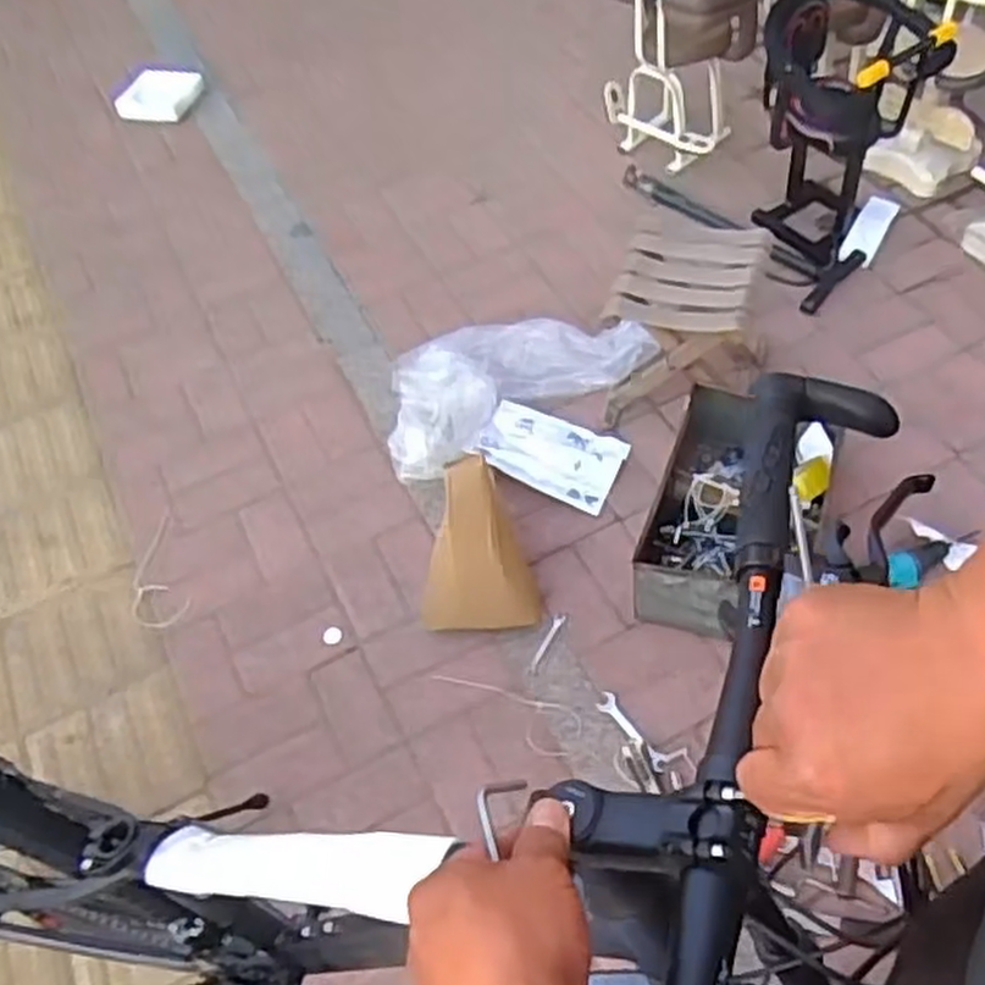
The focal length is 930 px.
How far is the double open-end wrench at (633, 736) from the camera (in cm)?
143.3
